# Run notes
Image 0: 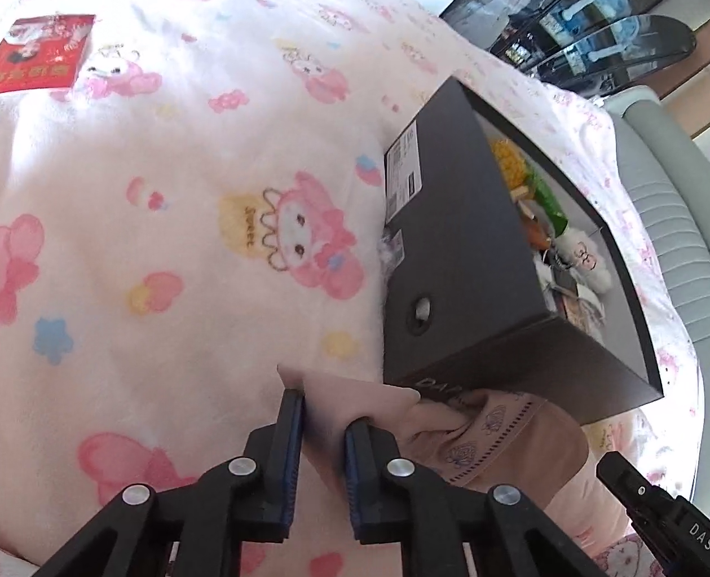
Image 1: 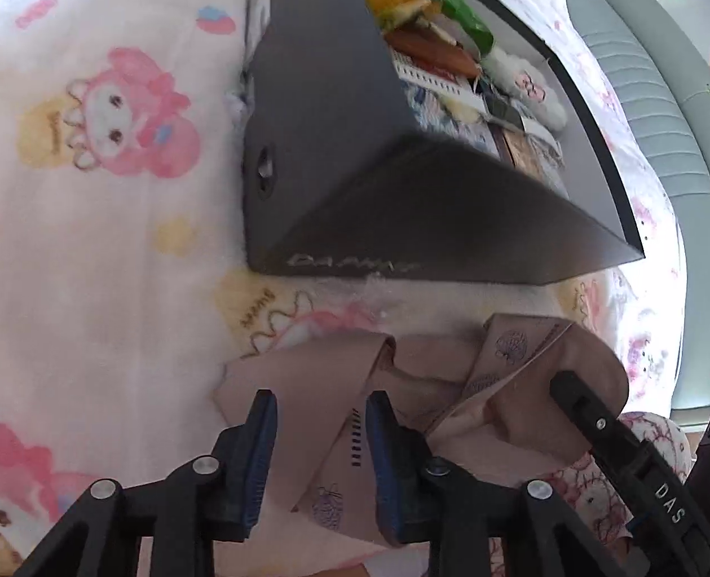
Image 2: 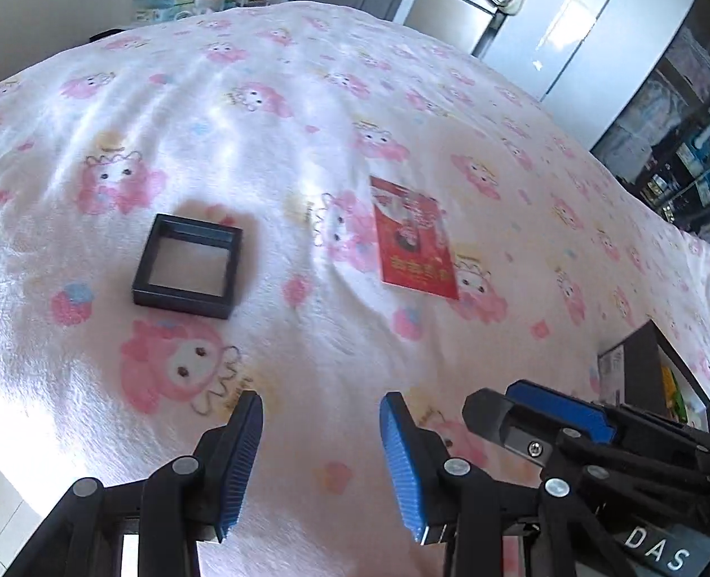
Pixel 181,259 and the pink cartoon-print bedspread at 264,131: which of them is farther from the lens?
pink cartoon-print bedspread at 264,131
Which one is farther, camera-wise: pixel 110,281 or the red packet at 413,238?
red packet at 413,238
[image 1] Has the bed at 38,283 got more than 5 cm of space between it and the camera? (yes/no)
yes
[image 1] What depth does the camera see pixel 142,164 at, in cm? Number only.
13.3
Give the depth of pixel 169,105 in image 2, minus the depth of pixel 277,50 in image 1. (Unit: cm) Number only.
17.7
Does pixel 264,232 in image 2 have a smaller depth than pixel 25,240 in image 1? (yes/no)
no
